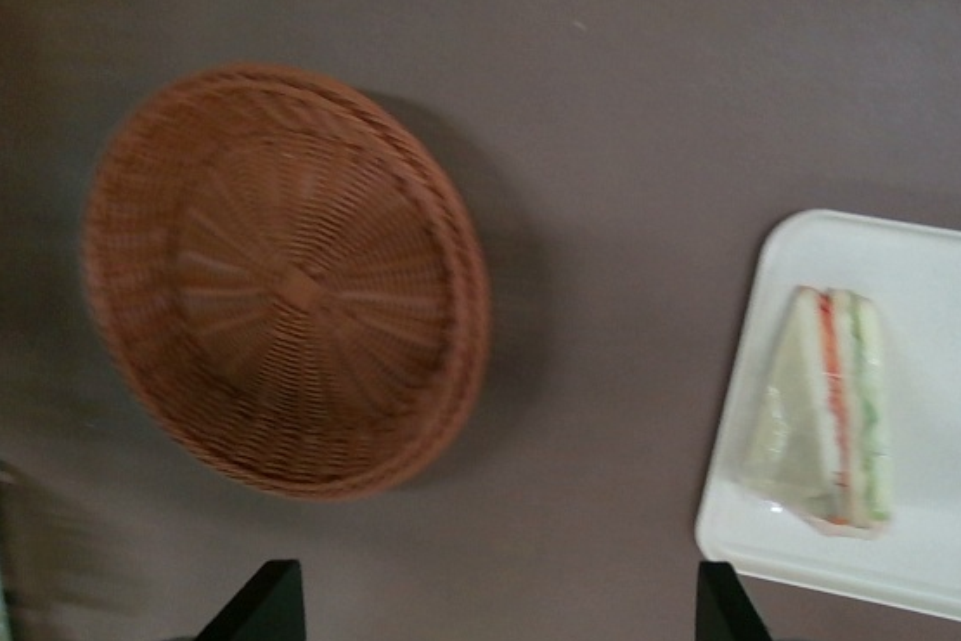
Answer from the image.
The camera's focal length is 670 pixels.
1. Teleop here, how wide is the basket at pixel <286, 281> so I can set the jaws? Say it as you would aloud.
twenty-nine centimetres
